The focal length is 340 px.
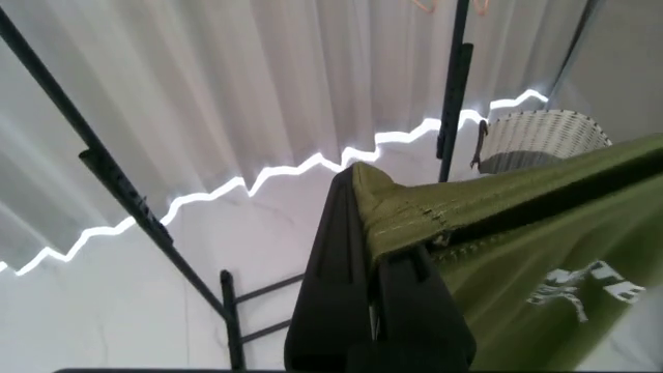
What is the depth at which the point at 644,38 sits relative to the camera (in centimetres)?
119.8

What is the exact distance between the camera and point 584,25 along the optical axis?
1379 mm

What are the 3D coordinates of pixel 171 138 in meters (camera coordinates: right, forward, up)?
(-0.607, 1.262, 0.186)

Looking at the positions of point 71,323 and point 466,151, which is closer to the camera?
point 71,323

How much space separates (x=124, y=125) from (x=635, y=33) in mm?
1882

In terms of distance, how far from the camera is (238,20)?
3.542ft

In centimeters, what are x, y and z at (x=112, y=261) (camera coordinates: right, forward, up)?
(-86.6, 130.7, -29.5)

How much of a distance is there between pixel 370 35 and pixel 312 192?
662 mm

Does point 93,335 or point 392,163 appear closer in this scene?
point 93,335

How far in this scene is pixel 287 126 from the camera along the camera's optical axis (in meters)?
1.380

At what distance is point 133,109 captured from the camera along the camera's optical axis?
1154 mm

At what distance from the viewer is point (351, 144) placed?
1.539 m

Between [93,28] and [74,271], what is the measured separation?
916mm

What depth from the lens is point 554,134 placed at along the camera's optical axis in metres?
1.010

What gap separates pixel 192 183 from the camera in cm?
142.1

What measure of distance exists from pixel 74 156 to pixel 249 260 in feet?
2.387

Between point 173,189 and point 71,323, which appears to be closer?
point 71,323

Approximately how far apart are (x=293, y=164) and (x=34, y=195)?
99.1 cm

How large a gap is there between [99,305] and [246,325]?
0.567m

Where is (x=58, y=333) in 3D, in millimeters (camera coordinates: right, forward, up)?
(-932, 1125, -499)

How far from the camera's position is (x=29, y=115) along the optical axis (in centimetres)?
106.0
